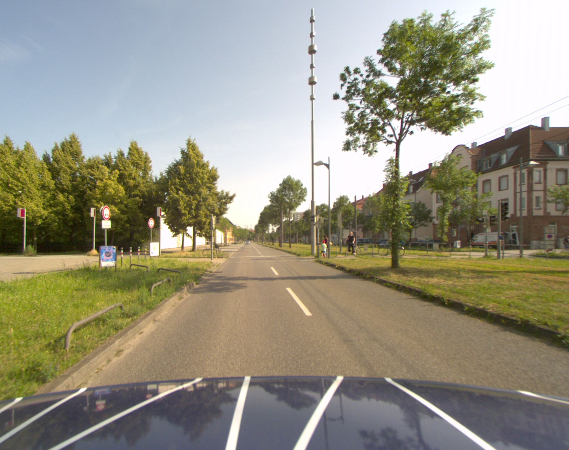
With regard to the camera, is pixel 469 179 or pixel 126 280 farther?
pixel 469 179

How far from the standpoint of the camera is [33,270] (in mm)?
11848

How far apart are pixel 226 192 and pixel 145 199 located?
8.75 m

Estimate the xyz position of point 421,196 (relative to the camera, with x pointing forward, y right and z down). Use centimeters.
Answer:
(6595, 2959, -611)

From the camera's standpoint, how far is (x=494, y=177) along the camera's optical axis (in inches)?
1851

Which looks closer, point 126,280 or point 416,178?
point 126,280

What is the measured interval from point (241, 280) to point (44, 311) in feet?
21.7

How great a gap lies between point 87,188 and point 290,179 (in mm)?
23624

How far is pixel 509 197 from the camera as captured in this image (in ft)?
146

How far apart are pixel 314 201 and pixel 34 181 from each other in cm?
2490

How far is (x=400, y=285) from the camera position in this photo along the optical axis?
8.53 metres

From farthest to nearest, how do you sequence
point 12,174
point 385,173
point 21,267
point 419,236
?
point 419,236, point 12,174, point 21,267, point 385,173

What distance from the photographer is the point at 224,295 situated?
308 inches

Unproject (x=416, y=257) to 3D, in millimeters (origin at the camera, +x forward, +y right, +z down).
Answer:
(21876, 9574, 2472)

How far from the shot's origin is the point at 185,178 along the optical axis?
26397 millimetres

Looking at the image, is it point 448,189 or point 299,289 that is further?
point 448,189

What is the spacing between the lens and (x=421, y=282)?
9309 mm

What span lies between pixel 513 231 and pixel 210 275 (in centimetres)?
4821

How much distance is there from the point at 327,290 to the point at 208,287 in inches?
159

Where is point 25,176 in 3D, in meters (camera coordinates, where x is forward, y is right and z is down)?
(21.56, -22.96, -4.35)

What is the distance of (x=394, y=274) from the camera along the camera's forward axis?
10.5 metres

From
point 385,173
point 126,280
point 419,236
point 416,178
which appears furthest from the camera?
point 416,178

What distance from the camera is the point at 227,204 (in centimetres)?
3058
